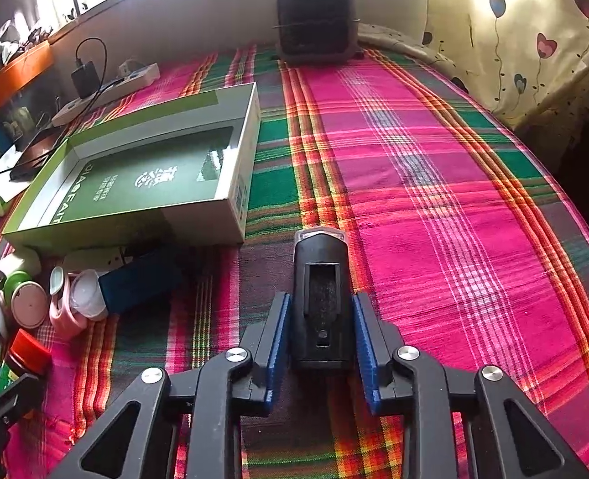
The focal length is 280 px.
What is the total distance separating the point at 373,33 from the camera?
0.396 meters

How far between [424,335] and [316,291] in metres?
0.055

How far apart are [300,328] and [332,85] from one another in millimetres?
277

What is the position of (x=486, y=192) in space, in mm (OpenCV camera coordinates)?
(134, -32, 161)

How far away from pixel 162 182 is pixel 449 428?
0.739 ft

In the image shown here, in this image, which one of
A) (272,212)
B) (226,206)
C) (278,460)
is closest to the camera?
(278,460)

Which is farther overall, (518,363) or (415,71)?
(415,71)

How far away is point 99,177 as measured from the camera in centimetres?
22.4

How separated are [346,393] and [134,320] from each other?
0.382ft

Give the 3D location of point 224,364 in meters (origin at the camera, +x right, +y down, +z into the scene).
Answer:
(-0.021, 0.037, 0.076)

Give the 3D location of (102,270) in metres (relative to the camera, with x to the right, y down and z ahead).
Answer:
(-0.120, 0.020, 0.145)

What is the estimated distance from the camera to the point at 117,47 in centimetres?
43.4

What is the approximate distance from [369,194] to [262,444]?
5.93 inches

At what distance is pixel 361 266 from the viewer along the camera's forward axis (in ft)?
0.462

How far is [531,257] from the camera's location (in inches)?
4.95

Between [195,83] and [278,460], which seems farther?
[195,83]

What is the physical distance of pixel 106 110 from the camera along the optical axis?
364mm

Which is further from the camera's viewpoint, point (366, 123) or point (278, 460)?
point (366, 123)

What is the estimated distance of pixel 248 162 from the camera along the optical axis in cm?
18.3

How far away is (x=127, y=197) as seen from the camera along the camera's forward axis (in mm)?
197

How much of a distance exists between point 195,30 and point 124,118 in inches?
14.64

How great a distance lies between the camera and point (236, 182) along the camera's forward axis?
0.149 metres

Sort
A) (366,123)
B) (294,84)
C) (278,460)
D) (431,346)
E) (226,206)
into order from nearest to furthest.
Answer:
(278,460) < (431,346) < (226,206) < (366,123) < (294,84)
